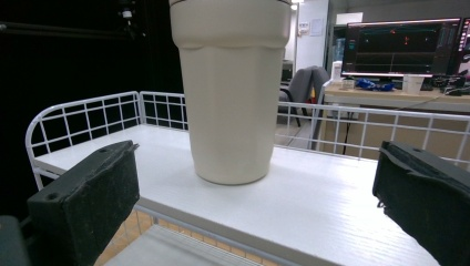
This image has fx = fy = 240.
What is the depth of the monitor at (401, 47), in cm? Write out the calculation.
Physical size ≈ 31.9 cm
Edge pixels: (401, 21), (401, 72)
Apparent size = 72 - 21 = 51 px
Depth = focal length * physical size / apparent size = 240 * 31.9 / 51 = 150.1 cm
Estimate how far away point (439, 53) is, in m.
1.489
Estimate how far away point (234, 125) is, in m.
0.174
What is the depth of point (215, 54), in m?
0.159
